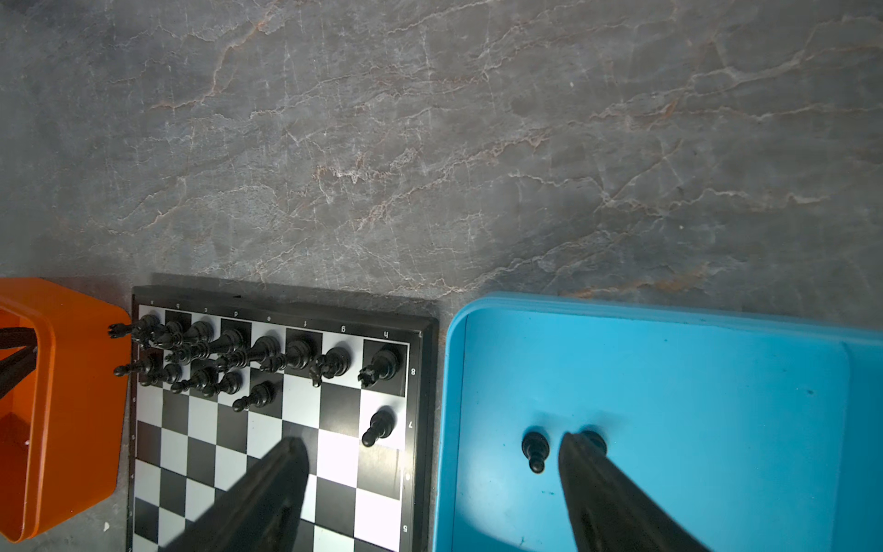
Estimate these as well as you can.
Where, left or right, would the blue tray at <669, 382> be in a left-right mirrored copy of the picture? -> left
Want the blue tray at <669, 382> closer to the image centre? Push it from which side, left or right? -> right
